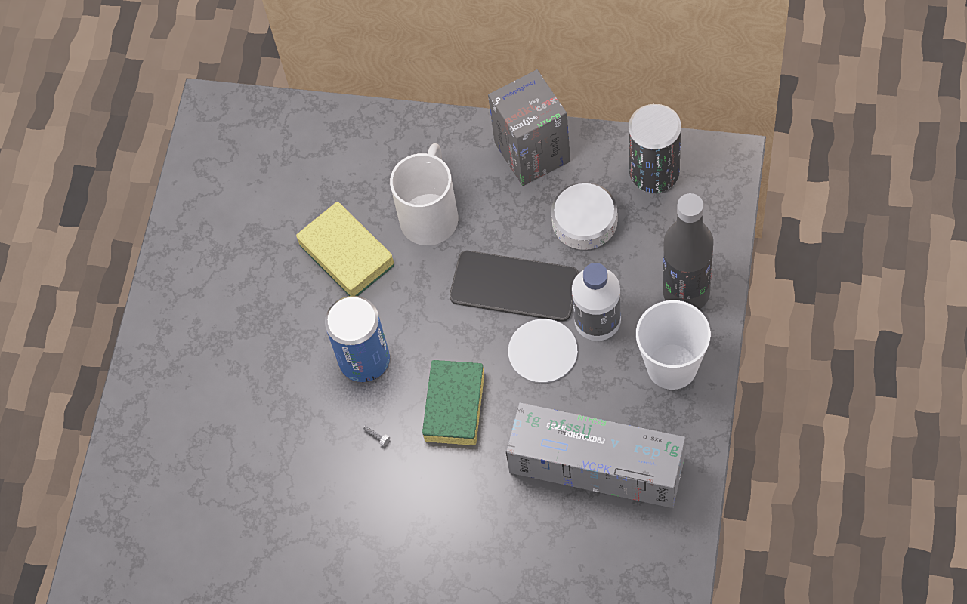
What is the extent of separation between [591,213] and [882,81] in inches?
51.70

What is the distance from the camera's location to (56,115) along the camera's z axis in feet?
12.190

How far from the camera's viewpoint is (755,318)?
3.419 metres

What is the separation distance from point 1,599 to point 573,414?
1395 mm

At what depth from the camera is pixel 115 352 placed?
98.00 inches

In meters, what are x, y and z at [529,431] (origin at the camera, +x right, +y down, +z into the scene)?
(0.056, 0.156, 2.322)

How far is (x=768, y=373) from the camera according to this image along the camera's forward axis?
3372mm

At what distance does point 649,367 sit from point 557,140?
1.103 ft

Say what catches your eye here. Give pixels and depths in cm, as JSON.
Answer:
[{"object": "sponge", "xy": [345, 250], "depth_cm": 249.4}, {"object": "phone", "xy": [513, 285], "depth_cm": 247.8}]

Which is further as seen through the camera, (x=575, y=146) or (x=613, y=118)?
(x=613, y=118)

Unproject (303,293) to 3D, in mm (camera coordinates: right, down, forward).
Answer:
(-233, -11, 2506)

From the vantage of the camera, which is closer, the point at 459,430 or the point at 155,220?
the point at 459,430

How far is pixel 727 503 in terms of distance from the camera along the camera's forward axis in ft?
10.740

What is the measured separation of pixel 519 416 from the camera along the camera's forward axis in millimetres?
2331

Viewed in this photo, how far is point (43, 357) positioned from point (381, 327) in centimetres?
130.8

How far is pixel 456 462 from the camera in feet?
7.833

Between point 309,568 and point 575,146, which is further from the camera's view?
point 575,146

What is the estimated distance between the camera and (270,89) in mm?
2646
